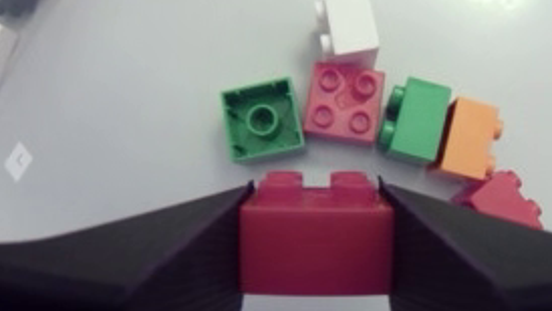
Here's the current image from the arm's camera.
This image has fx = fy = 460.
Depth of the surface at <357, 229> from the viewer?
9.4 cm
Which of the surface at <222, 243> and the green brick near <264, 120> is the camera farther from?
The green brick near <264, 120>
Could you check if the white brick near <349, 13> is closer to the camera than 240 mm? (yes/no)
Yes
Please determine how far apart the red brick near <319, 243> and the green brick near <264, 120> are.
11.5 cm
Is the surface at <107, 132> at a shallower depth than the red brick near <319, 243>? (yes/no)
No
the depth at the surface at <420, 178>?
20.4 cm
